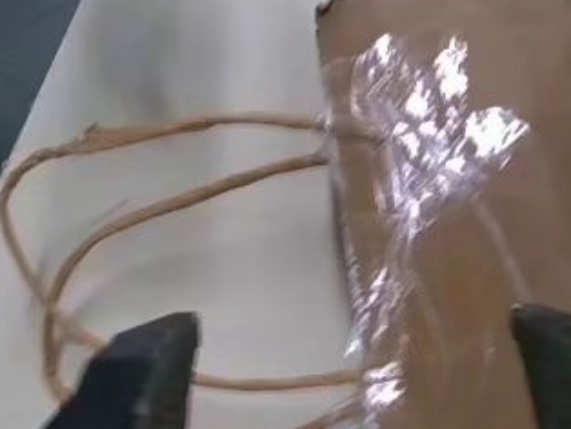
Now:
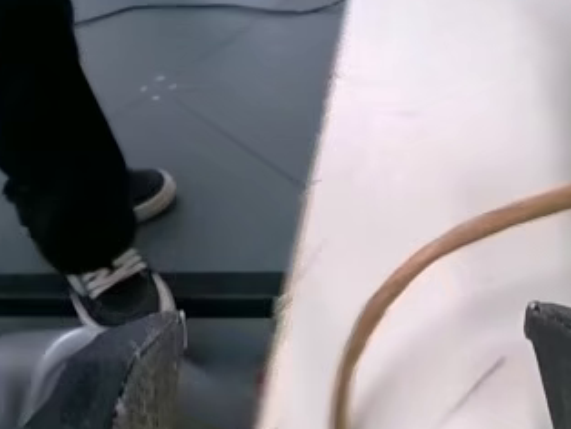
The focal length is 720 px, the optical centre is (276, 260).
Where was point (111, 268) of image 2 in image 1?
out of view
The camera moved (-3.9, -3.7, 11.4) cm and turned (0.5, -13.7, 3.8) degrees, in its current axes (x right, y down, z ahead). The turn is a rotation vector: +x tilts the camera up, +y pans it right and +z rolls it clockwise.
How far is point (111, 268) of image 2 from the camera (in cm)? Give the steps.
In image 1: out of view, so can't triangulate
Depth ≈ 102.2 cm
